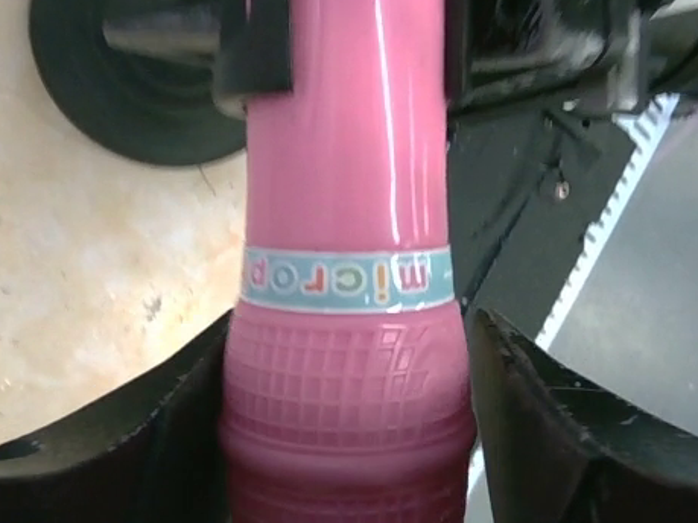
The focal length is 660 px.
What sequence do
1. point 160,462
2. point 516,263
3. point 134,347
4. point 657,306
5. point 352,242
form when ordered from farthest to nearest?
point 657,306
point 516,263
point 134,347
point 352,242
point 160,462

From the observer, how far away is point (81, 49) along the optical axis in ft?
0.87

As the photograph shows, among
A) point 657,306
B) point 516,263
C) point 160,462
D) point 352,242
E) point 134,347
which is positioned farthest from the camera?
point 657,306

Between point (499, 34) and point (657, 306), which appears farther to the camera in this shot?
point (657, 306)

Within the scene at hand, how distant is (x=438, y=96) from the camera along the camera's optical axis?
111mm

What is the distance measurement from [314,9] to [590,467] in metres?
0.08

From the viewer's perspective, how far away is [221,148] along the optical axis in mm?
295

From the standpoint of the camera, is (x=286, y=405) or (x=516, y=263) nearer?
(x=286, y=405)

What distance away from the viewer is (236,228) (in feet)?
1.01

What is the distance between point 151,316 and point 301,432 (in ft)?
0.69

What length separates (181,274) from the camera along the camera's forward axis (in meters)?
0.30

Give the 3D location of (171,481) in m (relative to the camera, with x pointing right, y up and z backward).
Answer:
(-0.024, -0.029, -0.088)

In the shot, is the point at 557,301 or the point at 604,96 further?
the point at 557,301

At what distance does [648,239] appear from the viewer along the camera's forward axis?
0.42 m

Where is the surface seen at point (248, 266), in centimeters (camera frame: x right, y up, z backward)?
(-1.7, -0.1, -11.4)

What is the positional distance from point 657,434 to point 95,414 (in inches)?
2.87

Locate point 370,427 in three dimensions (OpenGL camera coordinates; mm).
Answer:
(3, -26, -104)

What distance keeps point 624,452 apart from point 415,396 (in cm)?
3.9

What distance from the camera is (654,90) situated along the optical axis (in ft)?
0.56

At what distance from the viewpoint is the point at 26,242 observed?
0.894 feet

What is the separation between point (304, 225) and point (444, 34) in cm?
4.5

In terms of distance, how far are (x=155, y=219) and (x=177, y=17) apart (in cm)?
14.6

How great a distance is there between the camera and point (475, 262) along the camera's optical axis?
36.2 centimetres
